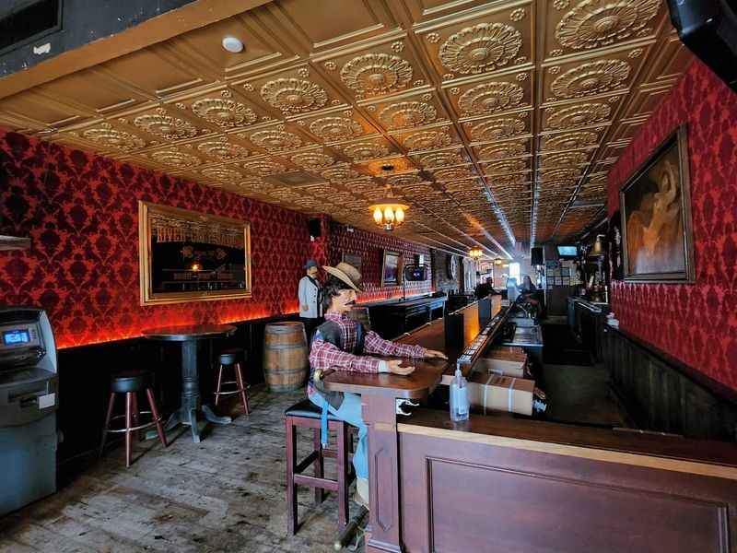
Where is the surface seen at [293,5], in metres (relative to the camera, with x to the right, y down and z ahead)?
(-0.36, -1.31, 1.81)

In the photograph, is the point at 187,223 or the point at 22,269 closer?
the point at 22,269

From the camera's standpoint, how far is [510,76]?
2.50m

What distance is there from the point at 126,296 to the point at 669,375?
5.19m

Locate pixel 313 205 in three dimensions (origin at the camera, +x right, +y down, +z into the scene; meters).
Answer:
(-0.96, -1.23, 6.52)

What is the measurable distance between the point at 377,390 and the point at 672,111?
296 cm

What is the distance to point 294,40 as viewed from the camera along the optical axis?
2.07m

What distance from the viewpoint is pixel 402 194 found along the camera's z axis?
19.2 feet

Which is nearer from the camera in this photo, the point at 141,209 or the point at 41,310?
the point at 41,310

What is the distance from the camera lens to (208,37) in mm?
2023

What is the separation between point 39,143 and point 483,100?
3952 millimetres

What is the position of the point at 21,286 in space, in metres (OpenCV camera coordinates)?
(-3.05, 0.09, 3.29)

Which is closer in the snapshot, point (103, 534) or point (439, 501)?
point (439, 501)

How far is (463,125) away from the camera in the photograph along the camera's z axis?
333 centimetres

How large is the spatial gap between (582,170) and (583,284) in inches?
335

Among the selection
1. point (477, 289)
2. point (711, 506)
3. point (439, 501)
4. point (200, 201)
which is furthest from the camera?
point (477, 289)

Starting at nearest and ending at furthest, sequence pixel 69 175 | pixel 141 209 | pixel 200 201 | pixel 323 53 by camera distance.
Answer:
pixel 323 53 → pixel 69 175 → pixel 141 209 → pixel 200 201

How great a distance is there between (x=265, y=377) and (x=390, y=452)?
156 inches

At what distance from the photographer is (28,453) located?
105 inches

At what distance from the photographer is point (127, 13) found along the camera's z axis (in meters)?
1.82

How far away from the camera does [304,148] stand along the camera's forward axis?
3.76m

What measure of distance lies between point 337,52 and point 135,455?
3.72 metres

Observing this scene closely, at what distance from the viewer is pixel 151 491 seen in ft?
9.11
